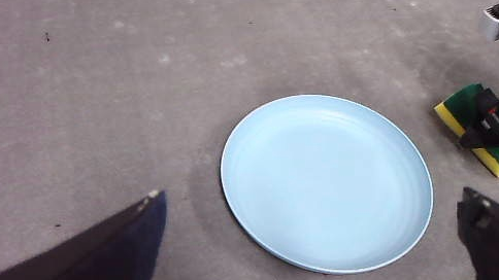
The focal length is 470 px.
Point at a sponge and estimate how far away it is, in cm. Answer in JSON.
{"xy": [457, 110], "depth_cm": 52.1}
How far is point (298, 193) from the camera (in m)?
0.439
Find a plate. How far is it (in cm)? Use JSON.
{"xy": [327, 182], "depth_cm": 45.3}
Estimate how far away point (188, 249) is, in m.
0.386
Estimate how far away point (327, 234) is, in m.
0.415
